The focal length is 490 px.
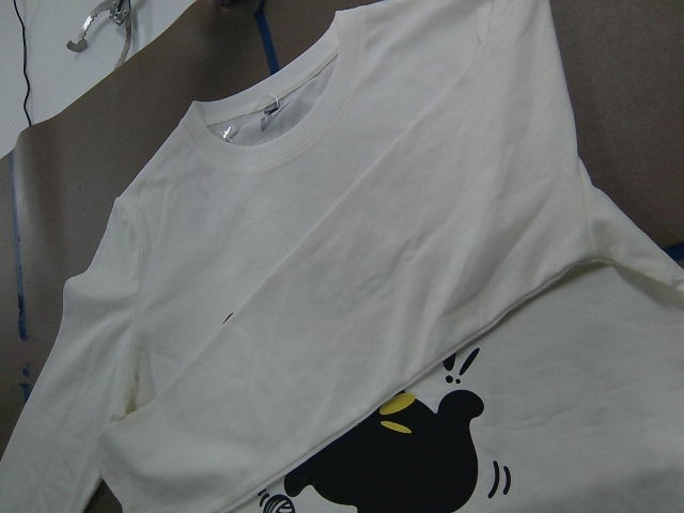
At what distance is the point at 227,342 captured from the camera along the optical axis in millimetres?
424

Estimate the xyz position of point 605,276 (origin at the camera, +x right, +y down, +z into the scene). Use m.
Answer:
(0.160, 0.013, 0.301)

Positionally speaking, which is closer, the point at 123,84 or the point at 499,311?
the point at 499,311

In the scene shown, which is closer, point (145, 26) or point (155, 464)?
point (155, 464)

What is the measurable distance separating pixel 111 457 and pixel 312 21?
1.425ft

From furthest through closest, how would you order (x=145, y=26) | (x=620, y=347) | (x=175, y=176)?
1. (x=145, y=26)
2. (x=175, y=176)
3. (x=620, y=347)

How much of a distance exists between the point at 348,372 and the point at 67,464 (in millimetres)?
330

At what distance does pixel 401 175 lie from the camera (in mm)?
377

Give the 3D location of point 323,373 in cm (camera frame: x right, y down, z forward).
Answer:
(-1.5, 9.0, 37.6)

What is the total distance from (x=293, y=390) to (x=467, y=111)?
9.78 inches

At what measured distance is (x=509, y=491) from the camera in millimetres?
303

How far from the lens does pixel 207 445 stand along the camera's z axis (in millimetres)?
413

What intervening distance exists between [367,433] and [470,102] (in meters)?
0.251

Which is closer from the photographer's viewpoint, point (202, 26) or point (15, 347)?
point (202, 26)

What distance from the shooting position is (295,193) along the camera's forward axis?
1.376ft

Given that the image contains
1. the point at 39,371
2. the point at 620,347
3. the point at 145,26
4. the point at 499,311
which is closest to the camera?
the point at 620,347

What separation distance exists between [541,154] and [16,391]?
58.9 cm

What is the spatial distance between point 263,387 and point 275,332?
4.4cm

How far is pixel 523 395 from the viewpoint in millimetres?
309

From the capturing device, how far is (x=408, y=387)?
1.126ft

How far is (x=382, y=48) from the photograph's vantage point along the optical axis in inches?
15.91

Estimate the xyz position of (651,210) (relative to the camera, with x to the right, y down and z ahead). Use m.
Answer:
(0.185, -0.027, 0.297)

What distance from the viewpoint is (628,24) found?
320 mm
